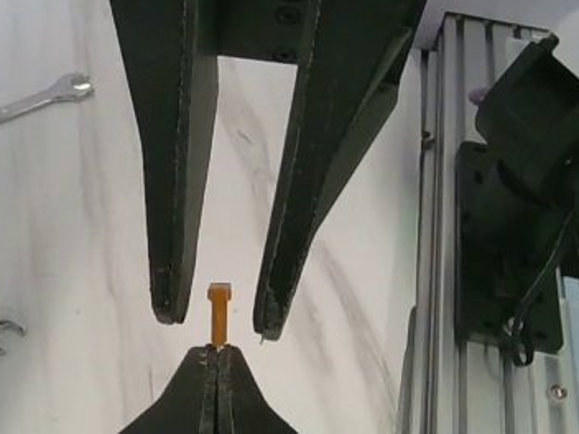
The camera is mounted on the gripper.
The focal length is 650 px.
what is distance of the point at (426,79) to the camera 65.1 centimeters
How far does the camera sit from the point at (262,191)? 51.2 centimeters
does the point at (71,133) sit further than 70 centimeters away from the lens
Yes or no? No
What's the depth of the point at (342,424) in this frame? 38.8 centimeters
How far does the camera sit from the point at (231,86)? 59.3 centimeters
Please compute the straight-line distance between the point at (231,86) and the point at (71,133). 15.1 centimeters
